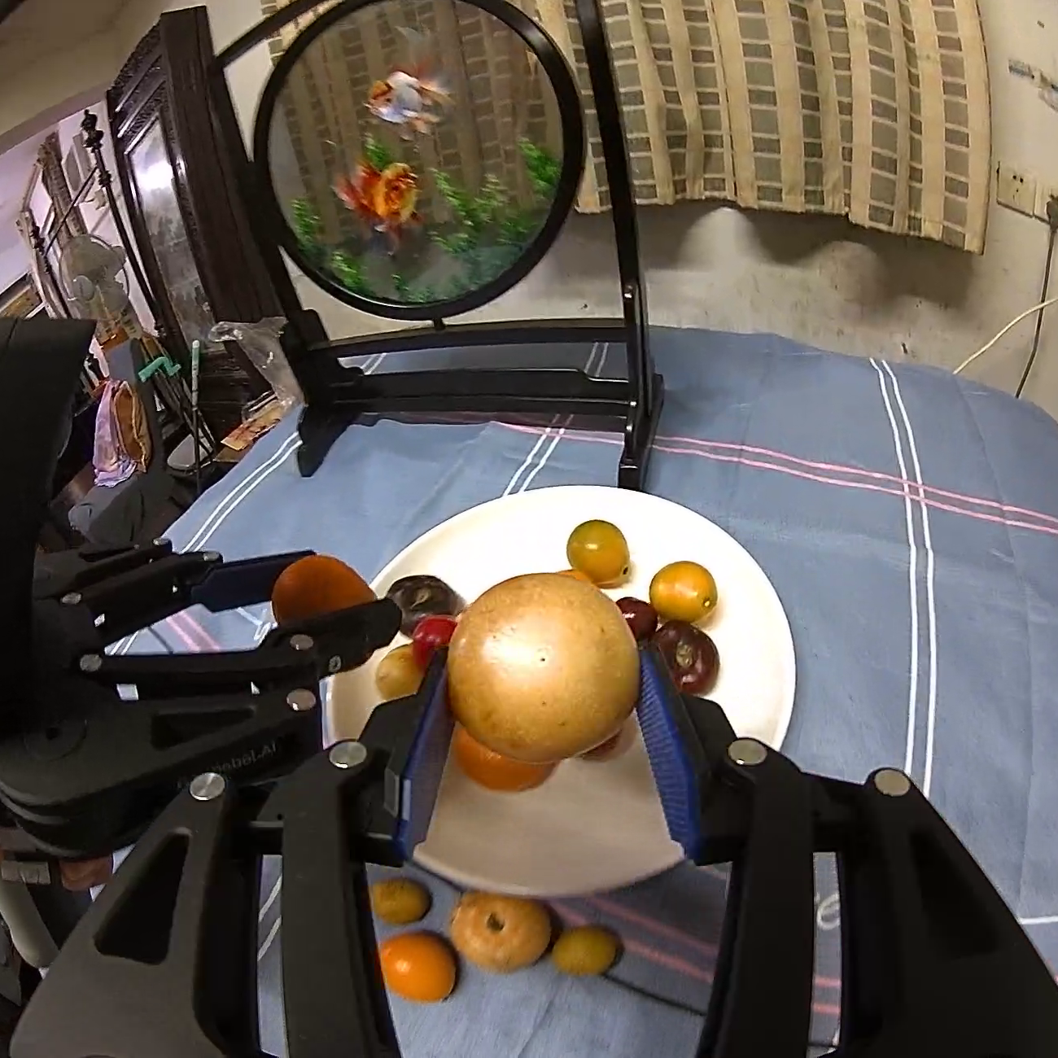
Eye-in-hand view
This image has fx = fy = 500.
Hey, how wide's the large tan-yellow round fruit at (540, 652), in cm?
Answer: That'd be about 4.2 cm.
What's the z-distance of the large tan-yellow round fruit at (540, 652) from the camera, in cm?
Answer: 10.1 cm from the camera.
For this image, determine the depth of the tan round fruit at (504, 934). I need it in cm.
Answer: It's about 16.5 cm away.
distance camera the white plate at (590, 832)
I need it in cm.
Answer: About 20.8 cm.
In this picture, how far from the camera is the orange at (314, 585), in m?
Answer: It's roughly 0.159 m from the lens.
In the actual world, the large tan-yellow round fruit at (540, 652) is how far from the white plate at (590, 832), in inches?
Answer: It comes to 6.3 in.
